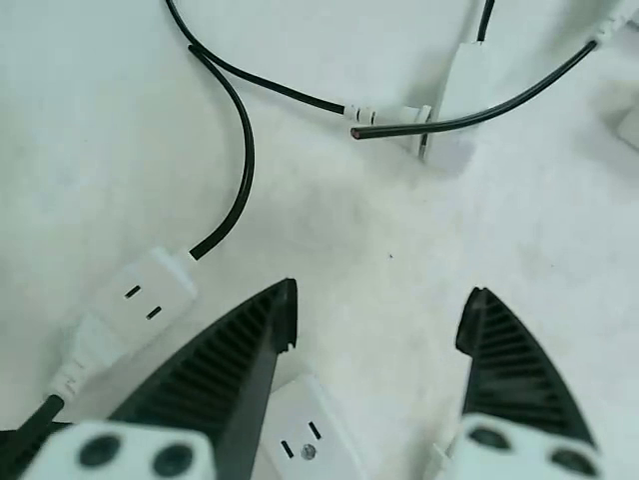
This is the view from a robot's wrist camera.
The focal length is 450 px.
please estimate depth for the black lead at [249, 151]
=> about 21.6 centimeters
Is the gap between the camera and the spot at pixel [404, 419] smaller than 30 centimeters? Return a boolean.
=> true
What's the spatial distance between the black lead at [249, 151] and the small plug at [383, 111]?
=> about 6.7 centimeters
